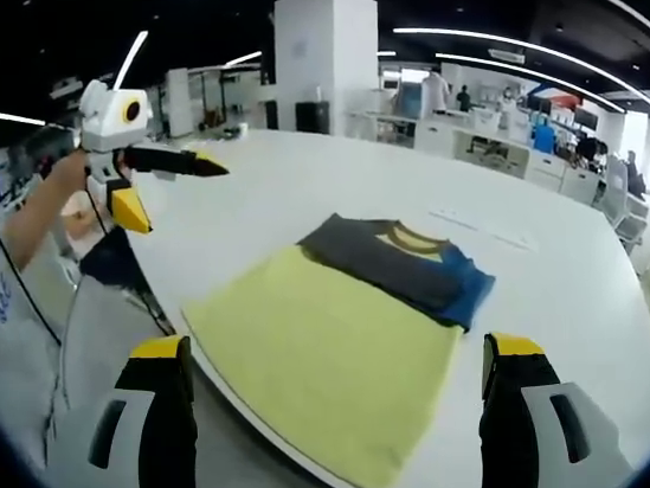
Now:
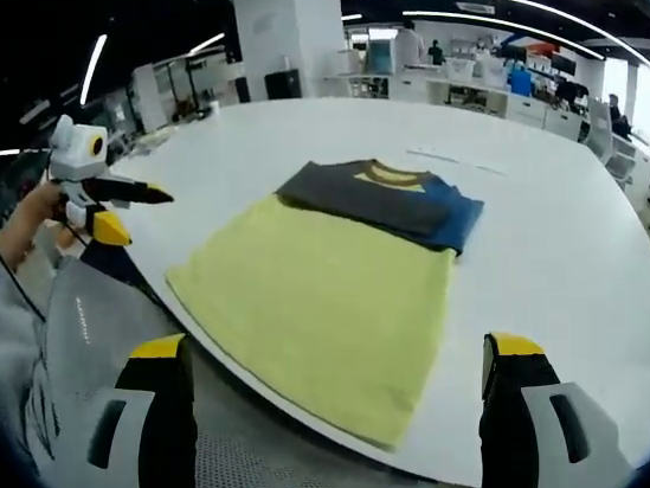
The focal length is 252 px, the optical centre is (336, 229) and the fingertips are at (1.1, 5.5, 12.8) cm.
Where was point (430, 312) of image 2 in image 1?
[431, 384]
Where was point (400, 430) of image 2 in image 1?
[388, 481]
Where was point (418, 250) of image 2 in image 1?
[428, 323]
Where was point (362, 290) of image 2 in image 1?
[372, 358]
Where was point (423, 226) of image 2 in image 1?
[436, 299]
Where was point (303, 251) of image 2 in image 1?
[320, 311]
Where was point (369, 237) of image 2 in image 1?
[384, 304]
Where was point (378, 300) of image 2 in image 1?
[385, 368]
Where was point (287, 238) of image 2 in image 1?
[305, 295]
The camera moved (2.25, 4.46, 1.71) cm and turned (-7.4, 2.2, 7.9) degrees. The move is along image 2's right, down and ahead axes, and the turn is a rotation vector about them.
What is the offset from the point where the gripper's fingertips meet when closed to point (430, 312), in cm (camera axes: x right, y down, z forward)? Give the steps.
Same point in image 1: (431, 384)
Lens distortion: too large to triangulate
Depth ~ 24.8 cm
Right of the camera ~ 10.1 cm
Down from the camera ~ 8.9 cm
From the fingertips = (right, down, depth) - fingertips = (10.1, 8.9, 24.8) - (1.1, 5.5, 12.8) = (9.0, 3.4, 12.0) cm
Between the fingers? no
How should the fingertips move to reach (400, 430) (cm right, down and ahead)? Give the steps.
Same point in image 1: (388, 481)
Lens distortion: too large to triangulate
Depth ~ 15.8 cm
Right of the camera ~ 5.4 cm
Down from the camera ~ 17.1 cm
From the fingertips = (right, down, depth) - fingertips = (5.4, 17.1, 15.8) - (1.1, 5.5, 12.8) = (4.3, 11.6, 3.0) cm
Between the fingers? no
